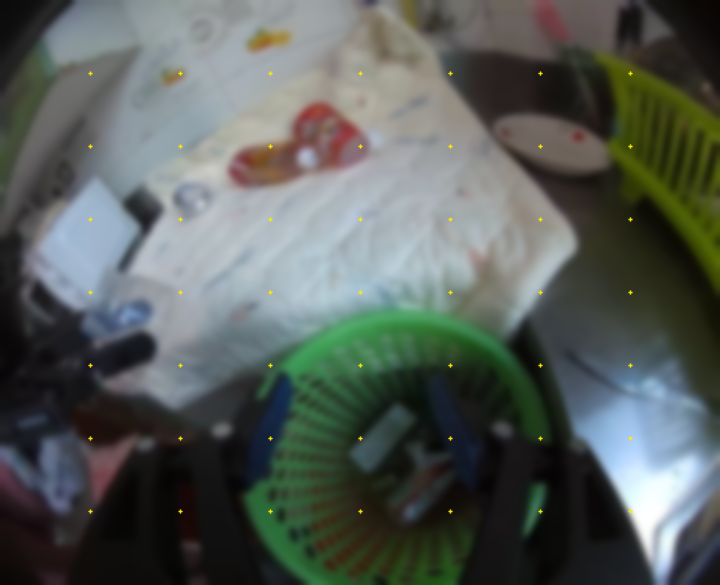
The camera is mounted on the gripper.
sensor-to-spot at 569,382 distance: 15 centimeters
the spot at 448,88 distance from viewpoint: 35 centimeters
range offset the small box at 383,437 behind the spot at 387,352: 6 centimeters
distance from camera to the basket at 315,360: 27 centimeters
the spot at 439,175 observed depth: 29 centimeters
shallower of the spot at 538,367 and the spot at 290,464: the spot at 538,367
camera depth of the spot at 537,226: 19 centimeters
